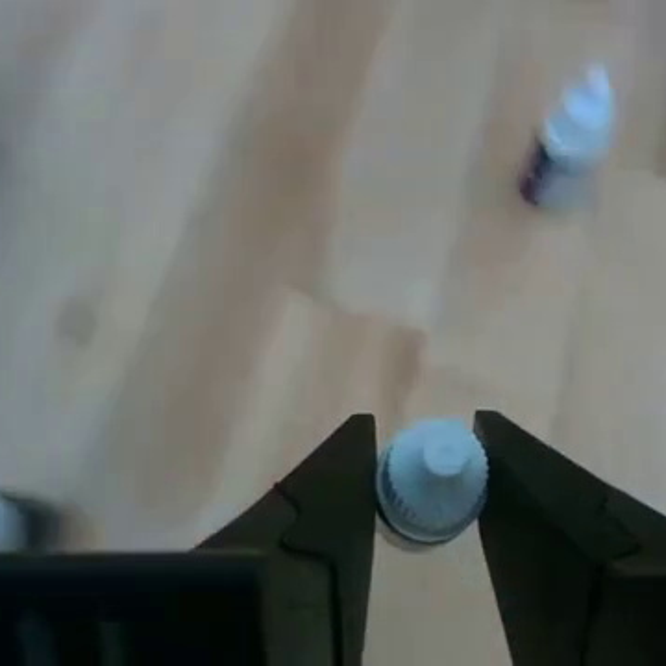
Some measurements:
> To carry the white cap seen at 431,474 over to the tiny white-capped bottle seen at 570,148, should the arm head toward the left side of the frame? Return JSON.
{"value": "no"}
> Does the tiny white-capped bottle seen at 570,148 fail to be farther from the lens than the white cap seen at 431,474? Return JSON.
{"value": "no"}
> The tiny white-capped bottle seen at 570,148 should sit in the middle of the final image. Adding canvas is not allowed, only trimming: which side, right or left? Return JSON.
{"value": "left"}
